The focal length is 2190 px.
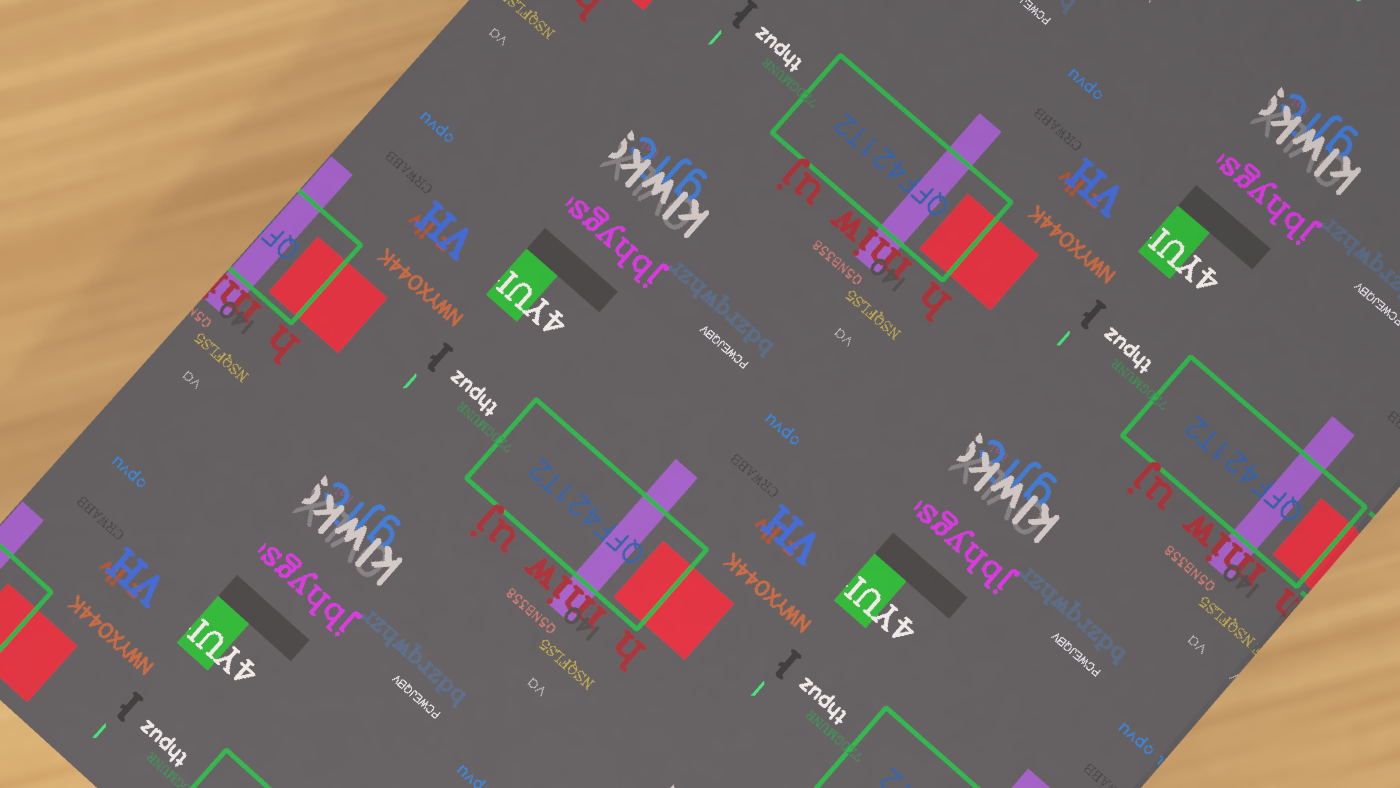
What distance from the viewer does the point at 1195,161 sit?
0.969 ft

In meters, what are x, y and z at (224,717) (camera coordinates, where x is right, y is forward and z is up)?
(-0.063, 0.292, -0.043)

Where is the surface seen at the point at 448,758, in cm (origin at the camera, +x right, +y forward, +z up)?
(-3.3, 29.1, -4.8)

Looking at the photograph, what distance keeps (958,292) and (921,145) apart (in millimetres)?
21

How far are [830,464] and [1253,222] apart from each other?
0.066 metres

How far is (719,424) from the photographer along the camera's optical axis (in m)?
0.294

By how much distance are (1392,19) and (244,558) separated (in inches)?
6.73

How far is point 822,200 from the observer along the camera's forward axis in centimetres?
29.6

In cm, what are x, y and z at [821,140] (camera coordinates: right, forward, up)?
(1.6, 29.6, 3.4)

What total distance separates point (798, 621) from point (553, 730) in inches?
1.40

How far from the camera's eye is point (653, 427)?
29.4cm

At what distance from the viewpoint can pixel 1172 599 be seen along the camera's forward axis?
0.291 metres

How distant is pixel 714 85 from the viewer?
29.7cm

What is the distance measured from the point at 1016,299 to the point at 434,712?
0.313 ft

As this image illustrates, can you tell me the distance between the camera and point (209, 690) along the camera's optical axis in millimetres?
292

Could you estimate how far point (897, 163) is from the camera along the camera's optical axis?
29.6 cm

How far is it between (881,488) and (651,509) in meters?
0.031

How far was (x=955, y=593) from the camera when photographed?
0.292 meters
